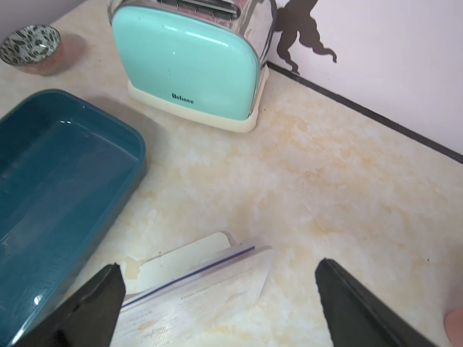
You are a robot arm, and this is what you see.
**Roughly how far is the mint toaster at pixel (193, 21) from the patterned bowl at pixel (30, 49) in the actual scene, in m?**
Roughly 0.449 m.

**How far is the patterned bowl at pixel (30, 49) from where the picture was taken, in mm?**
Roughly 488 mm.

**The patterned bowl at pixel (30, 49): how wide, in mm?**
Roughly 128 mm.

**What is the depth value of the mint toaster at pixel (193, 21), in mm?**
Roughly 291 mm.

